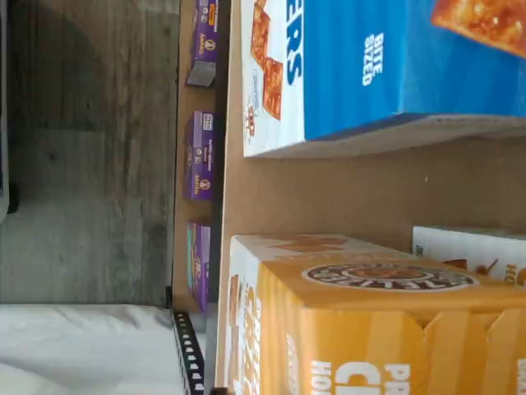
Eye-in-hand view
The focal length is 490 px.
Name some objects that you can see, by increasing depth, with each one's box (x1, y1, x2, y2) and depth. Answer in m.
blue cracker box: [241, 0, 526, 157], 0.148 m
white and orange box: [413, 226, 526, 286], 0.267 m
purple box: [187, 0, 218, 87], 0.761 m
purple box: [185, 111, 214, 200], 0.762 m
purple box: [187, 221, 210, 312], 0.796 m
white cloth: [0, 305, 184, 395], 0.931 m

